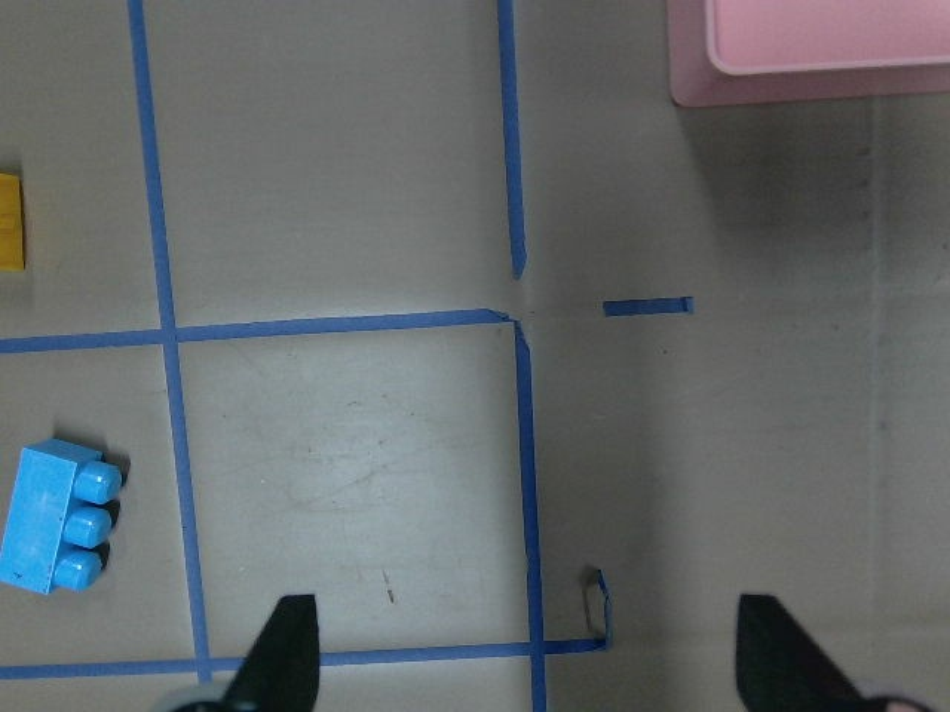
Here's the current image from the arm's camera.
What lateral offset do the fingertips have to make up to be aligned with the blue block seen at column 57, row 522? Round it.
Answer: left: 0.29 meters
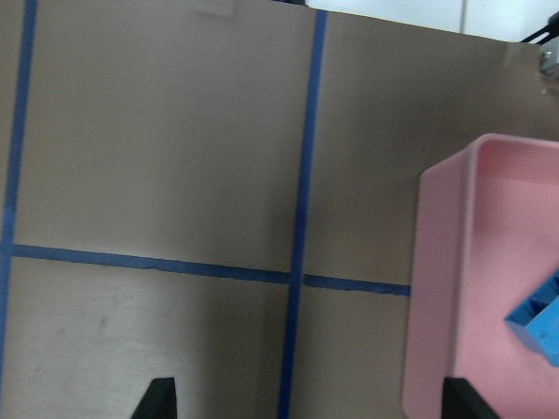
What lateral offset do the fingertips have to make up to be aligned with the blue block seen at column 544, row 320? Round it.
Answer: right: 0.21 meters
